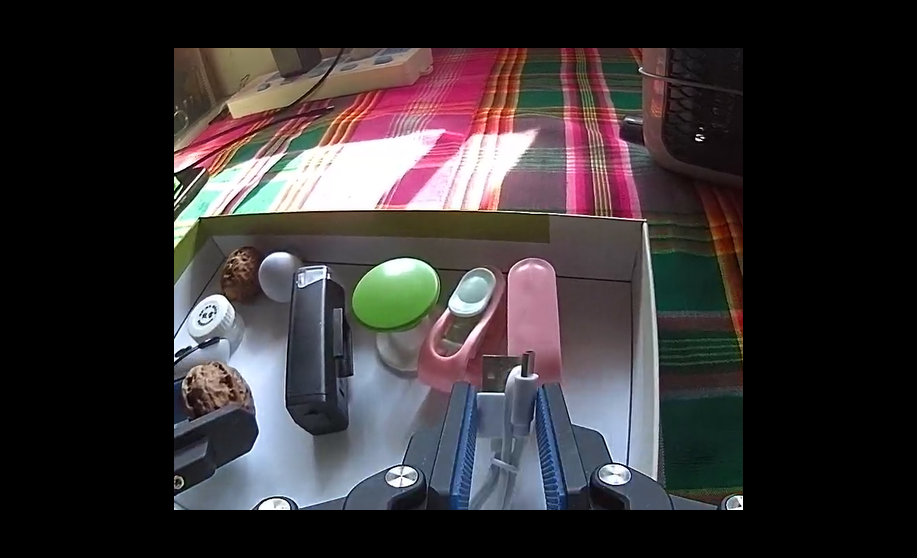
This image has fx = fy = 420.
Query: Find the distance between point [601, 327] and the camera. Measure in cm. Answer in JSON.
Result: {"value_cm": 15.8}
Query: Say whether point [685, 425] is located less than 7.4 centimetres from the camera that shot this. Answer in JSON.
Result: {"value": false}
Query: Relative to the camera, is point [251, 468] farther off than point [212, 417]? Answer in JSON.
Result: {"value": true}
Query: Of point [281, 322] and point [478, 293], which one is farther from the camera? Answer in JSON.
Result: {"value": "point [281, 322]"}
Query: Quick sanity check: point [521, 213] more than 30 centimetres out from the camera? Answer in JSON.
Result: {"value": false}
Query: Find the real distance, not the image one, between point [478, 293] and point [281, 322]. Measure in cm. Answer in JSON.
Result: {"value_cm": 10.5}
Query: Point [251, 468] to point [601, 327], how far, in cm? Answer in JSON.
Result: {"value_cm": 15.5}
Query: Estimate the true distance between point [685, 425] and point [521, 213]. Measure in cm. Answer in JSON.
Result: {"value_cm": 10.2}
